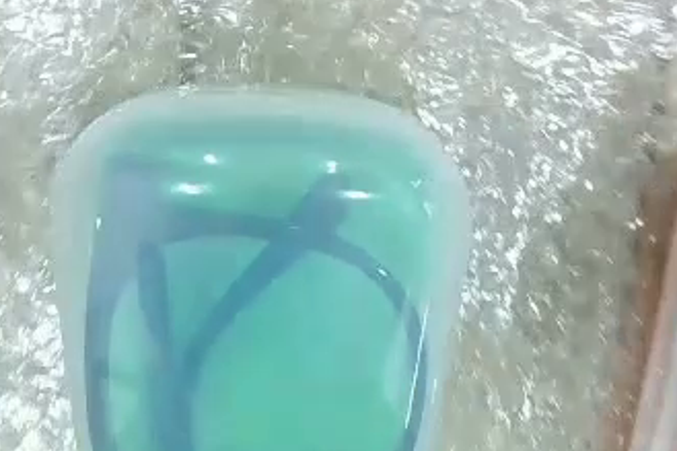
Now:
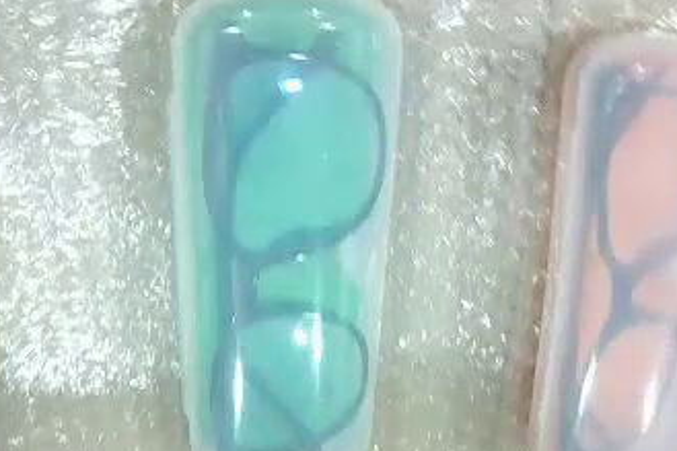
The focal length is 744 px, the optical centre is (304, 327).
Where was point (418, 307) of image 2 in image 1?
out of view
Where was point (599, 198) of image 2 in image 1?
out of view
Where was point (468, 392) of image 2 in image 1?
out of view
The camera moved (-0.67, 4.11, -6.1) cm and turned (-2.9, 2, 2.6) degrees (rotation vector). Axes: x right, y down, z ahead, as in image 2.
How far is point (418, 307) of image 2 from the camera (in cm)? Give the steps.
In image 1: out of view, so can't triangulate
Depth ≈ 24.4 cm
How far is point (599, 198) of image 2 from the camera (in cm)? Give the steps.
In image 1: out of view, so can't triangulate
Depth ≈ 20.4 cm
